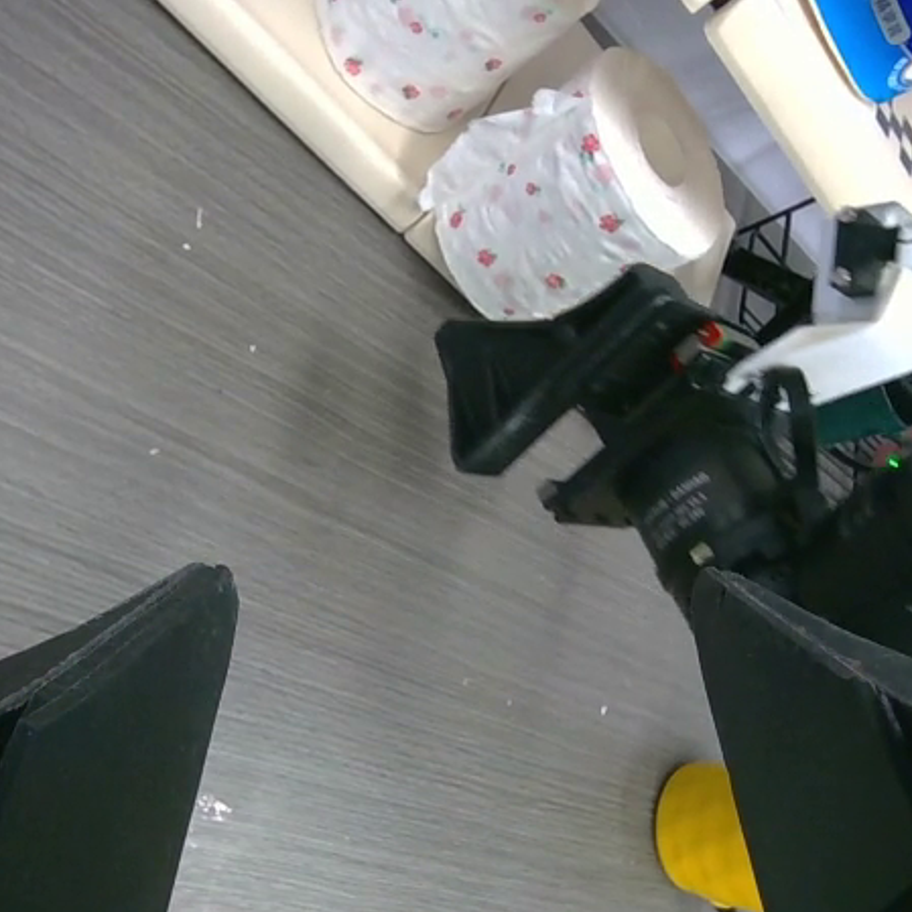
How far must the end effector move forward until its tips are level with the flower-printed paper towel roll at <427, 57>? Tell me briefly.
Roughly 13.2 in.

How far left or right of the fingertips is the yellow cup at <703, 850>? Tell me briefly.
Close to 5.5 in to the right.

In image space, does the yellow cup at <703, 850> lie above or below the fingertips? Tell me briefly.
The yellow cup at <703, 850> appears below the fingertips in the shot.

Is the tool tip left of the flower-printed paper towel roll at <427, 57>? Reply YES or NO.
NO

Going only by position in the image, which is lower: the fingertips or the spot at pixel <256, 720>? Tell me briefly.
In the image, the spot at pixel <256, 720> appears lower than the fingertips.

